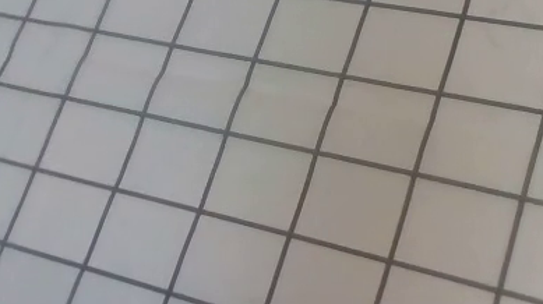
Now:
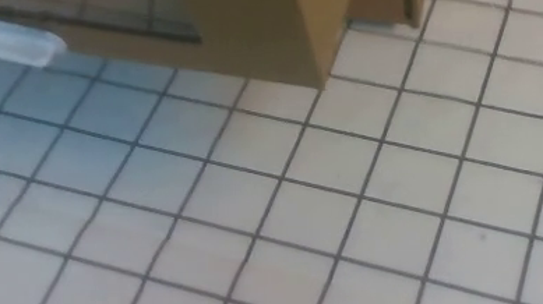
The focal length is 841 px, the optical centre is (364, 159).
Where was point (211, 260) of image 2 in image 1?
[296, 107]
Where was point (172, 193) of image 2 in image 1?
[247, 32]
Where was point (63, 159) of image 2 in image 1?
[127, 3]
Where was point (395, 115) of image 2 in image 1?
out of view
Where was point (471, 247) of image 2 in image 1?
out of view
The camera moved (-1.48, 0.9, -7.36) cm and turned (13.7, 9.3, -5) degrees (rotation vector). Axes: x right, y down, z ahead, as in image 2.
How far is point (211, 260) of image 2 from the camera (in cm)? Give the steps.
Same point in image 1: (296, 107)
Lens distortion: small
Corrected for the turn = (296, 107) rotated by (-13.7, -9.3, 5) degrees = (149, 299)
Shift in x = 149 - 211 = -62 px
Pixels from centre = 149 - 364 = -215 px
Depth = (focal length * move right - pixels from centre * move ahead) / shift = (841 * (-1.48) - (-215) * (-7.36)) / (-62) = (-1244.68 - 1582.4) / (-62) = -2827.08 / (-62) = 45.6 cm
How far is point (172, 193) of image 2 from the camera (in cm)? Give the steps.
Same point in image 1: (247, 32)
Lens distortion: small
Corrected for the turn = (247, 32) rotated by (-13.7, -9.3, 5) degrees = (108, 217)
Shift in x = 108 - 172 = -64 px
Pixels from centre = 108 - 364 = -256 px
Depth = (focal length * move right - pixels from centre * move ahead) / shift = (841 * (-1.48) - (-256) * (-7.36)) / (-64) = (-1244.68 - 1884.16) / (-64) = -3128.84 / (-64) = 48.9 cm
